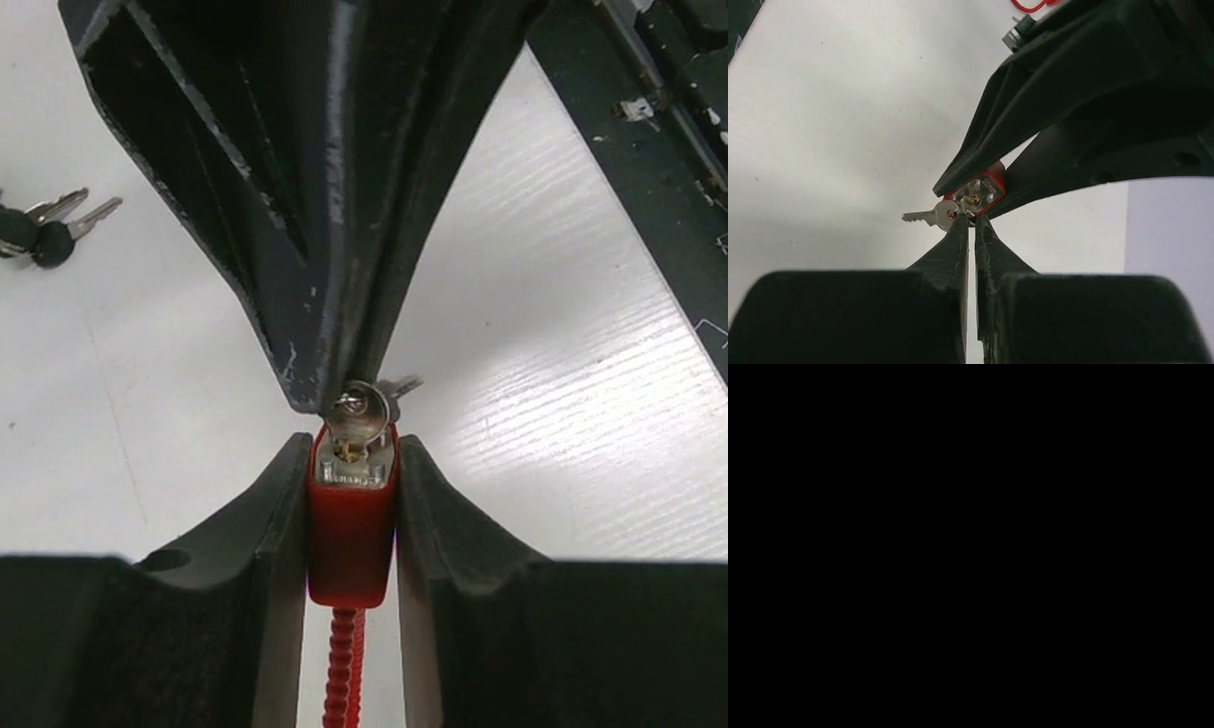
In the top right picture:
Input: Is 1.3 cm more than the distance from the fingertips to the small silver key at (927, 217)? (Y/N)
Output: N
